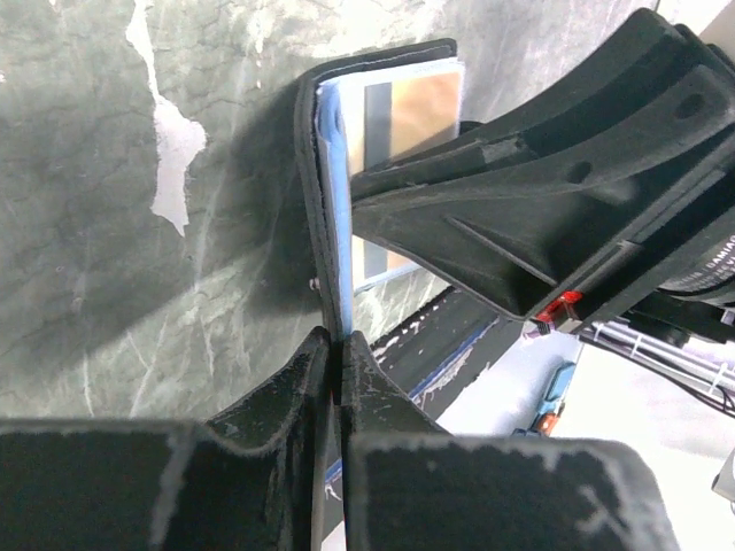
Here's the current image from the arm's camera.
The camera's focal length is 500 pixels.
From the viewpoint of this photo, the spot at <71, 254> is 125 millimeters away.
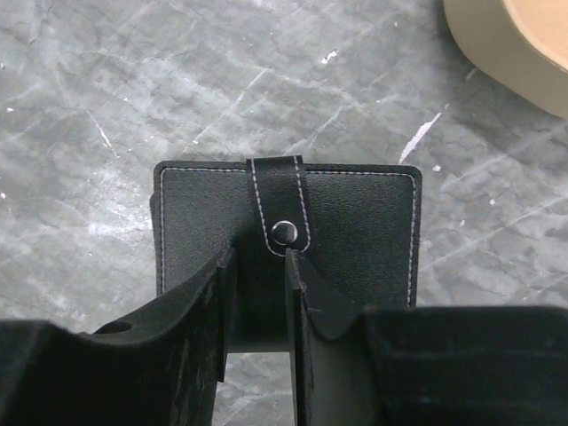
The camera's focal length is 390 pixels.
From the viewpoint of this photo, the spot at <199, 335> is 87 millimeters away.
